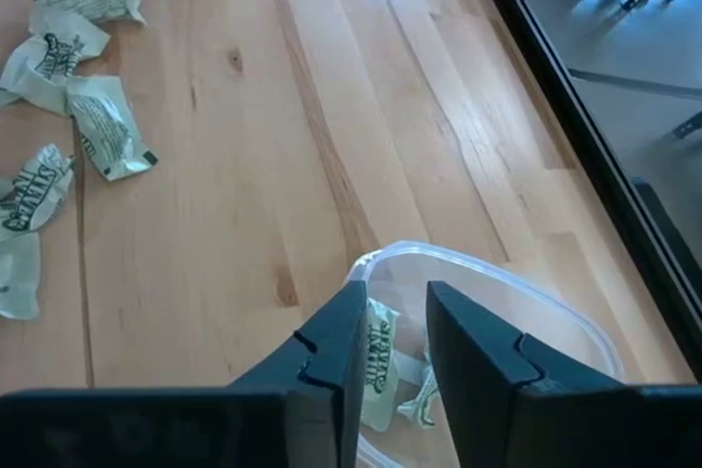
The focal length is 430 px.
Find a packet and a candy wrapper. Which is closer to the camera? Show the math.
Packet: at (117, 151), depth ≈ 19.2 cm
Candy wrapper: at (13, 219), depth ≈ 16.2 cm
Depths: 16.2 < 19.2
Closer to the camera: candy wrapper
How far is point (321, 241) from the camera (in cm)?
22.3
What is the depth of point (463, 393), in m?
0.08
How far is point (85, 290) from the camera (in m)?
0.17
